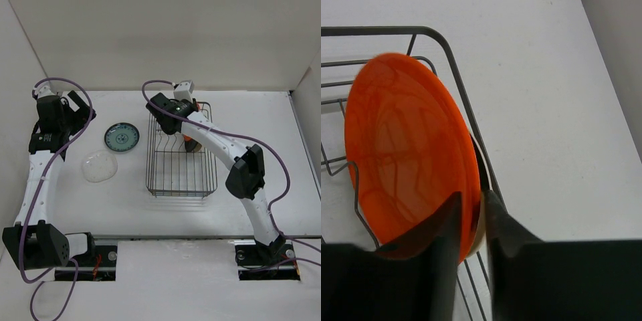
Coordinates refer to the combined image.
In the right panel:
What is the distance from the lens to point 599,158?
481 millimetres

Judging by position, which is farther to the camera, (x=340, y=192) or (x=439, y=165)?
(x=340, y=192)

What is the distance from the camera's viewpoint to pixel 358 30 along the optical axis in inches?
8.31

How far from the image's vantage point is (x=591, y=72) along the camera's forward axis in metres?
0.519

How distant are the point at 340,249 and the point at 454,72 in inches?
9.19

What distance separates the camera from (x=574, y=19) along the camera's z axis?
527 mm

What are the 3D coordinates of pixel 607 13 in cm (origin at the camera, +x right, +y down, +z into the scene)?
(26.9, -31.5, 56.2)

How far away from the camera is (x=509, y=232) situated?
0.283 ft

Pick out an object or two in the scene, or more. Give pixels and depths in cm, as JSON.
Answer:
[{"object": "orange plate", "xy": [405, 148], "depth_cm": 18.5}]

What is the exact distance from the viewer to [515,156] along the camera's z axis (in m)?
0.397

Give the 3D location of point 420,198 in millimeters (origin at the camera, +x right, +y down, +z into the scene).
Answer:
(-42, 27, 183)

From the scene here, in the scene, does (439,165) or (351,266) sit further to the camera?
(439,165)

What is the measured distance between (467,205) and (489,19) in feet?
1.253

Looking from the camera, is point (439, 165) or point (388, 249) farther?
point (439, 165)

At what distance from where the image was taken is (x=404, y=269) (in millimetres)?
44

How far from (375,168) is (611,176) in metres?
0.426

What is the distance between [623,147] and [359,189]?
48.8cm

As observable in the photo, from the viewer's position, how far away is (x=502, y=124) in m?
0.397
